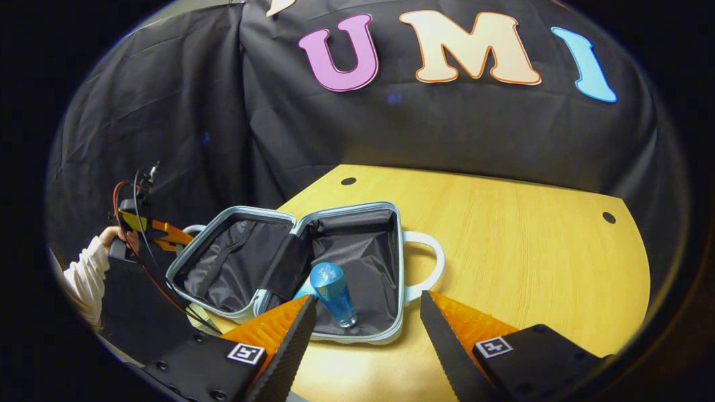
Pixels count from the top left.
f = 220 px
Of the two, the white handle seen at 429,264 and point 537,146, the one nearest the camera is the white handle seen at 429,264.
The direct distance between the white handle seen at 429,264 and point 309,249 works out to 248mm.
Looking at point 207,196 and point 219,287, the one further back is point 207,196.
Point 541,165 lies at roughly 486mm from the camera.
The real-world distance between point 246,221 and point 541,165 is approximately 891mm.
